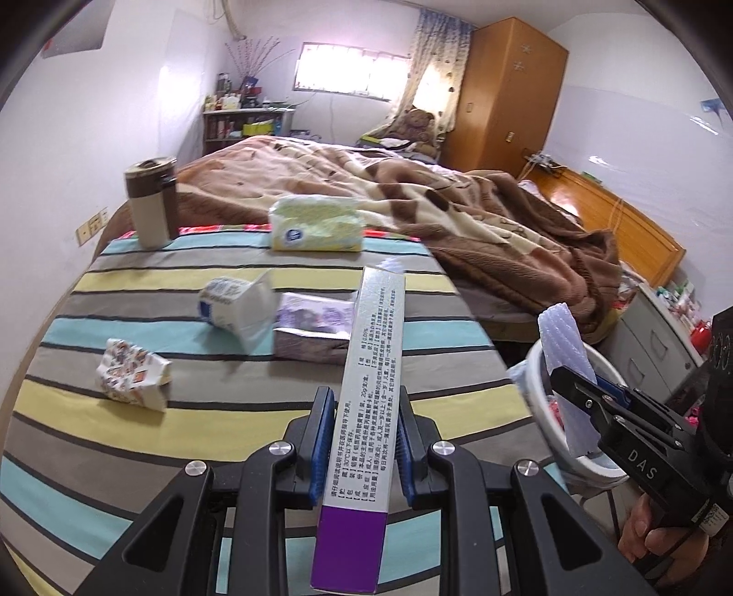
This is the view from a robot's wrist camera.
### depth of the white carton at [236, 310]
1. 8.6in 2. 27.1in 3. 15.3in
1.

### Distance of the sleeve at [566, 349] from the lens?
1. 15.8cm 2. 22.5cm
1.

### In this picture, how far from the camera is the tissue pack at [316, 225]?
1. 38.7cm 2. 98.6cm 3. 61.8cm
1.

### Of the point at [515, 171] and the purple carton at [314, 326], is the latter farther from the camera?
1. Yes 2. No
2.

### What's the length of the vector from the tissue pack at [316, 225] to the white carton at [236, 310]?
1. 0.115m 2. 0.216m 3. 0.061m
2.

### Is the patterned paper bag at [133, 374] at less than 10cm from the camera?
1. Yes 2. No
2.

